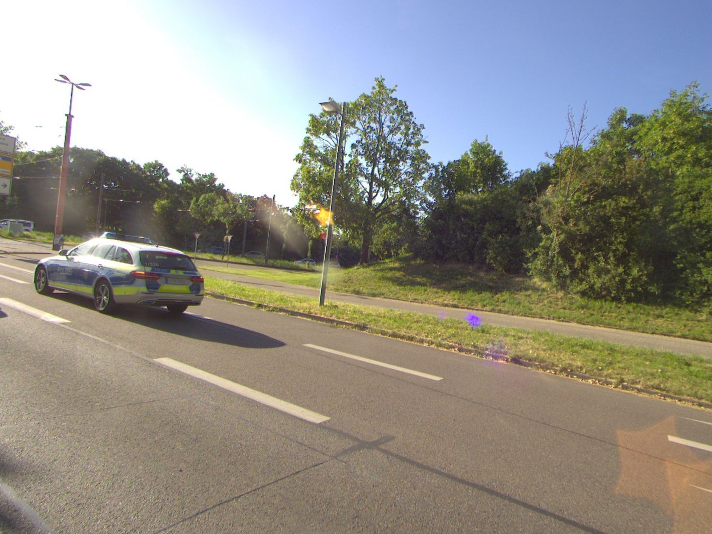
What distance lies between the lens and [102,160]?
71.8m

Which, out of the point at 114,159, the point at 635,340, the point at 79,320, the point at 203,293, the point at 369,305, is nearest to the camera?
the point at 79,320

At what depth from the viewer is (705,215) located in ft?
50.1

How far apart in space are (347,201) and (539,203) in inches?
392

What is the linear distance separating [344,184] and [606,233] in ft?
44.2

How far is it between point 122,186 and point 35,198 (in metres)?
11.5

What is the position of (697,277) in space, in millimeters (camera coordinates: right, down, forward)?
(12160, 372, 14954)

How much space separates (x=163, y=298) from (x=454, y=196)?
1873 centimetres

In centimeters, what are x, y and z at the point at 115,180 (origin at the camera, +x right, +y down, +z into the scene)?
(-3787, -1317, 7225)

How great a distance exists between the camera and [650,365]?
335 inches

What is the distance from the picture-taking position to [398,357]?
839 cm

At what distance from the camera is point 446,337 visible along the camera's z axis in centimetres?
1039

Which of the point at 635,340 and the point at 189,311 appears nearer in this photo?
the point at 189,311

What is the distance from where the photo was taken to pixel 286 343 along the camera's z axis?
28.3 ft

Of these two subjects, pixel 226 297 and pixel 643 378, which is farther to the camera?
pixel 226 297

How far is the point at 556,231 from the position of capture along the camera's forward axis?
18384mm

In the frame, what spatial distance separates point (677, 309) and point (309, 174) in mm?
18484

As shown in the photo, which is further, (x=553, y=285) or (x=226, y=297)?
(x=553, y=285)

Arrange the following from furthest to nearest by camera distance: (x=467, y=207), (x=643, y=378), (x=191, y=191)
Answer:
1. (x=191, y=191)
2. (x=467, y=207)
3. (x=643, y=378)

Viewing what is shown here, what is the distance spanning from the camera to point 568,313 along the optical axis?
15.3 meters

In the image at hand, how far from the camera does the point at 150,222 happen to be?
257 feet

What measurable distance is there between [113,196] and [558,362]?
73.8 metres

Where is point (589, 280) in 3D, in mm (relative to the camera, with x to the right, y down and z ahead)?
(9423, 515, 17154)
